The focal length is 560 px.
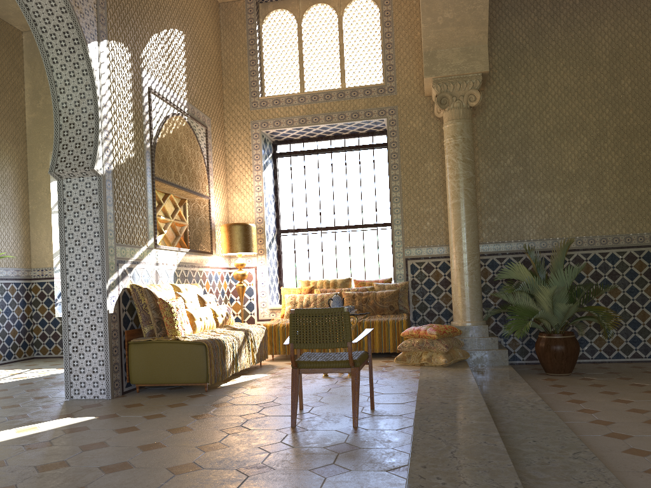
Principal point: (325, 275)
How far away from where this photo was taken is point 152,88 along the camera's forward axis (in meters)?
9.39

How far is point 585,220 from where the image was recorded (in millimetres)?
11333

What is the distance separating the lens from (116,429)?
5.99 m

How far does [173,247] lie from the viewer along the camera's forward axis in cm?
987

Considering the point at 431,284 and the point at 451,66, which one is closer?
the point at 451,66

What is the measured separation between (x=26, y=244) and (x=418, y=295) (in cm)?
938

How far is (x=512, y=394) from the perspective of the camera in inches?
306

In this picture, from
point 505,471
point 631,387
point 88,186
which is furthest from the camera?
point 631,387

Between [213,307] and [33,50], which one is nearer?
[213,307]

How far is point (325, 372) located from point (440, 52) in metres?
7.54

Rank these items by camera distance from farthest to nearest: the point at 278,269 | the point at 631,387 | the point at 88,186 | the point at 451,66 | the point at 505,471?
the point at 278,269 > the point at 451,66 > the point at 631,387 > the point at 88,186 > the point at 505,471

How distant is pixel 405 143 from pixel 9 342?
995cm

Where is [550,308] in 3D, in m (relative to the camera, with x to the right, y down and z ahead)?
(3.94, 0.58, 9.84)

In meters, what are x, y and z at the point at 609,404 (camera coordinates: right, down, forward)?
(3.88, 1.76, 7.70)

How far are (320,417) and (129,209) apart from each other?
178 inches

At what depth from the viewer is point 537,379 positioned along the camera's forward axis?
388 inches

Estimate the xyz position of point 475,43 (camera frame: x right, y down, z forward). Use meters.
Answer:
(2.85, -4.39, 10.65)

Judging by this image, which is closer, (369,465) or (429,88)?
(369,465)

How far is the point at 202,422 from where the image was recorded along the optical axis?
6.16 metres

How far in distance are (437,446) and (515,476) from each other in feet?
2.97

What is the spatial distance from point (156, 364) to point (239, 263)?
4.05m

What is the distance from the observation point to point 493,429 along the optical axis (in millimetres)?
5348

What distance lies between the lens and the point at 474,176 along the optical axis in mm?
10981
